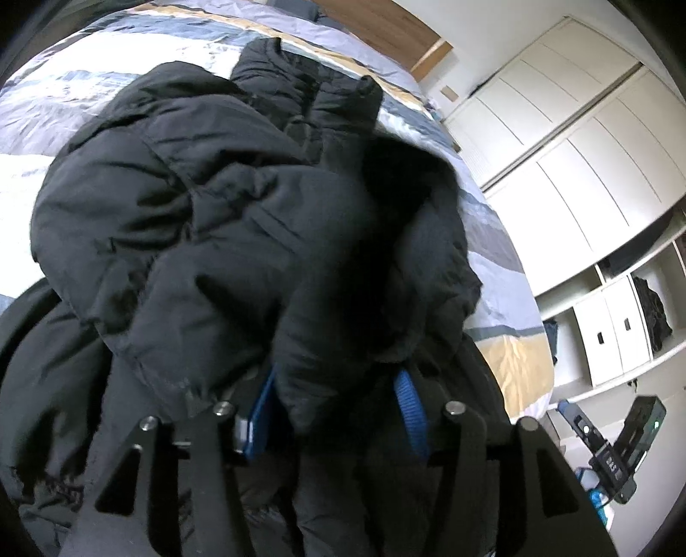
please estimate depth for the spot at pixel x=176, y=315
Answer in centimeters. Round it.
10 cm
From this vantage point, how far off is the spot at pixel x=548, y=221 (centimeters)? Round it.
117 cm
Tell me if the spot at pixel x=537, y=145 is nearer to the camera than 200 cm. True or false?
True
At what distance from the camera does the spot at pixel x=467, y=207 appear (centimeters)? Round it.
63 cm
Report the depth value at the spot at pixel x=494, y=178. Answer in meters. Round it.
1.48 m
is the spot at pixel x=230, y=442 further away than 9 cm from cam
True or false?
False
